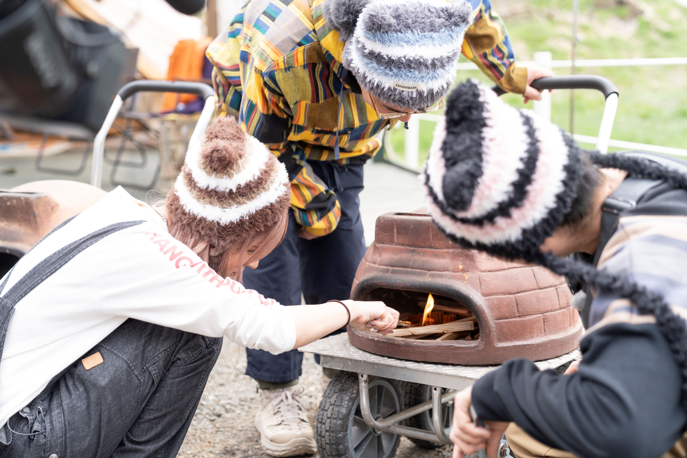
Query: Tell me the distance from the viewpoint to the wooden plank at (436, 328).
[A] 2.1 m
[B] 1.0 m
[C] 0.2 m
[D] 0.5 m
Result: [A] 2.1 m
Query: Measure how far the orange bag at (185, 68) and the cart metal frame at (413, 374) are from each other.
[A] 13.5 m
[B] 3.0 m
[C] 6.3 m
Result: [B] 3.0 m
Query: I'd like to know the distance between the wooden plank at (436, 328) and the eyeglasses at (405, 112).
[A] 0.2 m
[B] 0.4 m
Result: [B] 0.4 m
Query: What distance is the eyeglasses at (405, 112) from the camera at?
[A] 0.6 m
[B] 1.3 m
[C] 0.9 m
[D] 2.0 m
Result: [D] 2.0 m
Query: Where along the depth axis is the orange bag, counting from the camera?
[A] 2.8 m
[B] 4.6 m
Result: [B] 4.6 m
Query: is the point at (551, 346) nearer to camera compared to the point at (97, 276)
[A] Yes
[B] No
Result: [B] No
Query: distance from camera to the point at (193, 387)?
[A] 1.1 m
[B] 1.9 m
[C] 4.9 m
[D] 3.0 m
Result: [B] 1.9 m
